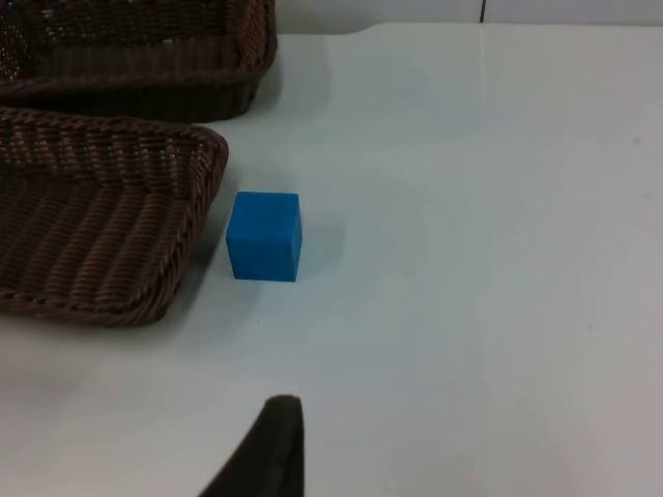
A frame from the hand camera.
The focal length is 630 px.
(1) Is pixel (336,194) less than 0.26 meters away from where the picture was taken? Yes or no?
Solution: No.
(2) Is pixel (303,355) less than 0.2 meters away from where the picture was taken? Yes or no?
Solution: No.
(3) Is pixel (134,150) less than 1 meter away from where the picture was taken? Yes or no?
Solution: Yes.
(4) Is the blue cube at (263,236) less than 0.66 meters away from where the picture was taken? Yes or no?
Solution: Yes.
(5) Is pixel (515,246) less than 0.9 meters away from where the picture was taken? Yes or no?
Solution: Yes.
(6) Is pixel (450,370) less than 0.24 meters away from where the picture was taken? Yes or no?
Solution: No.
